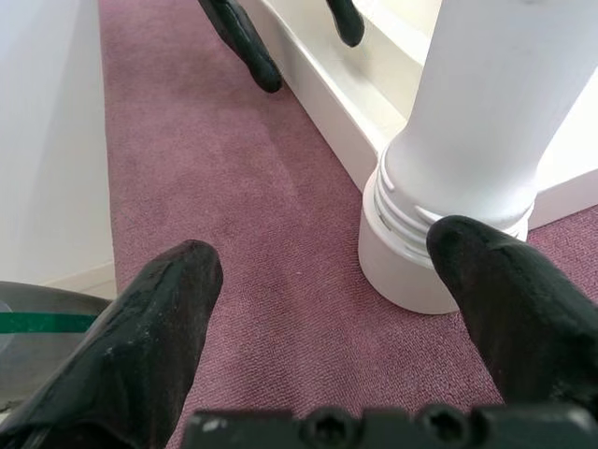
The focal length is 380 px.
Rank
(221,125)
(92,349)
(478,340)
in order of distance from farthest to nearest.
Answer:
(221,125), (478,340), (92,349)

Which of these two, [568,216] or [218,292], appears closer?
[218,292]

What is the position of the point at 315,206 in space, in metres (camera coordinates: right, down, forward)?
(0.009, -0.007, 0.208)

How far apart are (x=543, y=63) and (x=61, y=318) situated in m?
0.405

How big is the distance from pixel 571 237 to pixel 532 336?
13.9 centimetres

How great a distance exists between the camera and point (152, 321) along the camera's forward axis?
64 mm

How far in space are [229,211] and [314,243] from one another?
0.053 m

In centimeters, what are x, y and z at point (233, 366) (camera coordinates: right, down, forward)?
(-2.7, 6.1, 15.7)

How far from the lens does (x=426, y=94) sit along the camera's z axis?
10.2 centimetres

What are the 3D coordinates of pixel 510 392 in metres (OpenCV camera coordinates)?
(0.040, 0.033, 0.072)

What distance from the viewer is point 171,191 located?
0.227 meters

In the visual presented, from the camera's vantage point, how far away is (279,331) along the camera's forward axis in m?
0.164

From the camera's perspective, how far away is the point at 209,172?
0.233 m

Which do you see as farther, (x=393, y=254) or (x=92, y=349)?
(x=393, y=254)

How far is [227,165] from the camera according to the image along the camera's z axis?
0.774ft

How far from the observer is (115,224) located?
0.706ft

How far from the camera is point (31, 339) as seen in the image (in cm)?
31.5

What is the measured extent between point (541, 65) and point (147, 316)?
9.2 centimetres

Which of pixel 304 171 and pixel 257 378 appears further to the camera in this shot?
pixel 304 171

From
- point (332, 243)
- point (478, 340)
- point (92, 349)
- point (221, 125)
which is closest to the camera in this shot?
point (92, 349)

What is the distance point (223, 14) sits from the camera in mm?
203

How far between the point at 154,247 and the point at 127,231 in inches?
0.87

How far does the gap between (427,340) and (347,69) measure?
18.4cm
